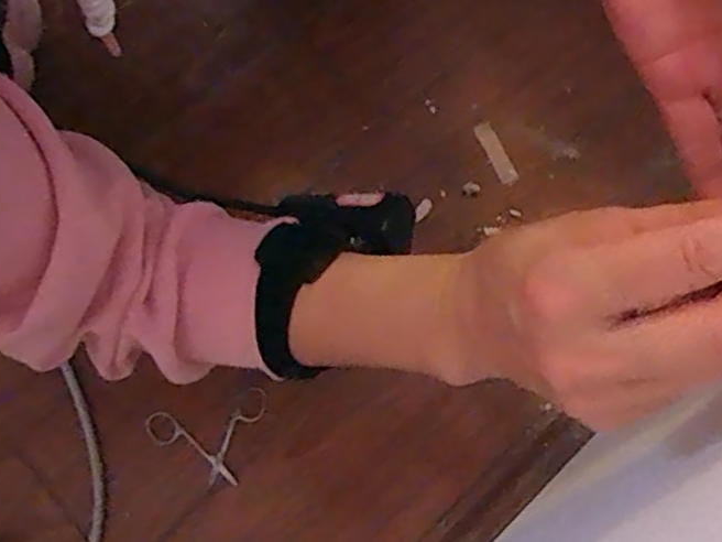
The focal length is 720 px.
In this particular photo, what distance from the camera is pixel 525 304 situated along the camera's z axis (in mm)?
219

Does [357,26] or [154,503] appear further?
[357,26]

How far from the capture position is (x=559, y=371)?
0.216 m

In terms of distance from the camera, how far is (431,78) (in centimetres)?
61.4

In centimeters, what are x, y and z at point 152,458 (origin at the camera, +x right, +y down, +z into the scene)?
(-15.0, 13.5, 51.9)

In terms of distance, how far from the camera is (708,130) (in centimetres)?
25.0

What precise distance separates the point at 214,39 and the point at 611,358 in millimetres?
518

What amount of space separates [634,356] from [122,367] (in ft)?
0.816

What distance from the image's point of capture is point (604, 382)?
0.213 m

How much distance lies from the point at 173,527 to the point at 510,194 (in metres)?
0.357

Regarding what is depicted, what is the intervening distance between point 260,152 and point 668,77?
0.385m

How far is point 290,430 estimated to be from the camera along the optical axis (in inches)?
20.79

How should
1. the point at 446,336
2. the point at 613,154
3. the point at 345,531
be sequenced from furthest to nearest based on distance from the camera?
the point at 613,154, the point at 345,531, the point at 446,336

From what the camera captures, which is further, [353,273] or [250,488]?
[250,488]

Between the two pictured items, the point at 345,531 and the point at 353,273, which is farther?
the point at 345,531

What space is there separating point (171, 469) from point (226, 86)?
0.312m

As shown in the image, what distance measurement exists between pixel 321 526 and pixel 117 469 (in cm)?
15.1

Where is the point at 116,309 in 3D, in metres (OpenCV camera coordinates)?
(-0.110, 0.017, 0.324)

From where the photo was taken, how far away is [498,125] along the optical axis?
601 mm

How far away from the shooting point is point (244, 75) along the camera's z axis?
0.614 metres

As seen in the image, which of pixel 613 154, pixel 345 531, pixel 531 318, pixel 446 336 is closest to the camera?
pixel 531 318

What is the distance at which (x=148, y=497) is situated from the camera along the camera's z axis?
51.1cm

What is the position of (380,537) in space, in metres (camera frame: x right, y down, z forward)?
(0.013, 0.184, 0.501)
